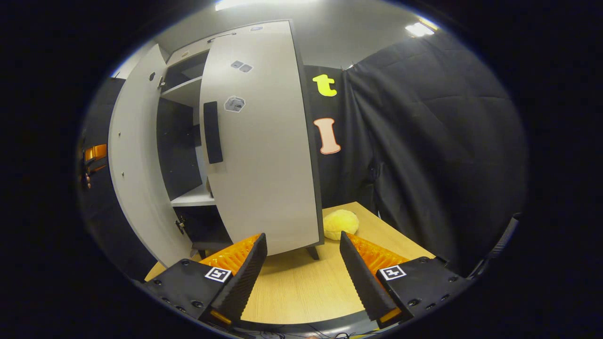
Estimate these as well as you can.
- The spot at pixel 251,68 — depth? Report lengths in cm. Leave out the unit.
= 26.8
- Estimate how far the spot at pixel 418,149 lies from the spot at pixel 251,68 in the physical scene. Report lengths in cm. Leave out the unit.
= 89.6
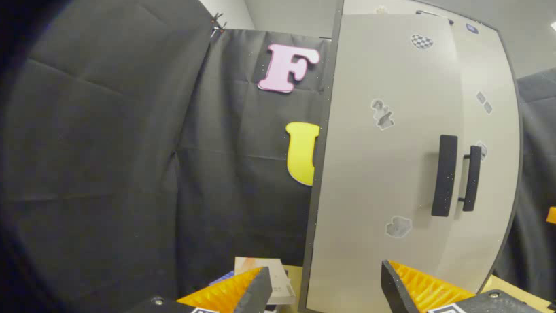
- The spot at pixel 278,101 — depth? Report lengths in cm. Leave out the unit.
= 105.6
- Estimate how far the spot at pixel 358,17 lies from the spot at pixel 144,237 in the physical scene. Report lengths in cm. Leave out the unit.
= 115.3
